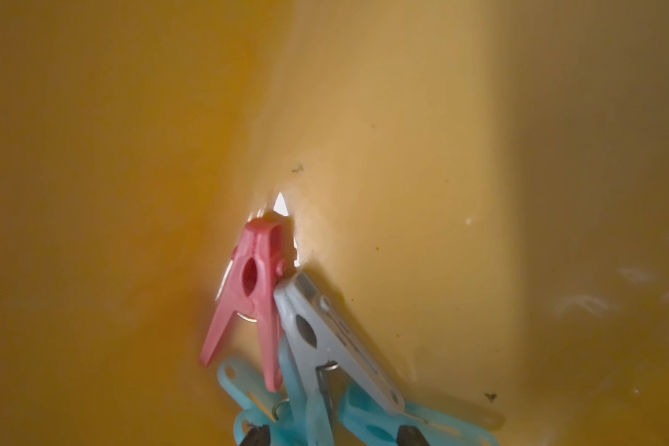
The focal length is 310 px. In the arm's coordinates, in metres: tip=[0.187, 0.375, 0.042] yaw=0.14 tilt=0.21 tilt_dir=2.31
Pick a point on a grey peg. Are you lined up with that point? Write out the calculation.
Grey peg: pixel (319, 335)
Going straight down, the gripper lands at: (338, 411)
Offset right in the picture ~ -0.006 m
Offset up in the picture ~ 0.027 m
Picture right, in the arm's axes = (cos(yaw), sin(yaw)) = (cos(0.14), sin(0.14)) = (0.990, 0.140)
Picture up, in the arm's axes = (-sin(yaw), cos(yaw)) = (-0.140, 0.990)
Move = offset right * picture right + offset up * picture up = -0.006 * (0.990, 0.140) + 0.027 * (-0.140, 0.990) = (-0.010, 0.026) m
Goal = tip + move = (0.187, 0.375) + (-0.010, 0.026) = (0.177, 0.401) m
Distance to move = sqrt((-0.010)**2 + 0.026**2) = 0.028 m
Lined up (within 0.02 m)? 0.028 >= 0.02, so no
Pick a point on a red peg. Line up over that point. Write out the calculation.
Red peg: pixel (251, 283)
Going straight down, the gripper lands at: (338, 411)
Offset right in the picture ~ -0.030 m
Offset up in the picture ~ 0.041 m
Picture right, in the arm's axes = (cos(yaw), sin(yaw)) = (cos(0.14), sin(0.14)) = (0.990, 0.140)
Picture up, in the arm's axes = (-sin(yaw), cos(yaw)) = (-0.140, 0.990)
Move = offset right * picture right + offset up * picture up = -0.030 * (0.990, 0.140) + 0.041 * (-0.140, 0.990) = (-0.035, 0.036) m
Goal = tip + move = (0.187, 0.375) + (-0.035, 0.036) = (0.152, 0.411) m
Distance to move = sqrt((-0.035)**2 + 0.036**2) = 0.050 m
Already lined up (within 0.02 m)? 0.050 >= 0.02, so no
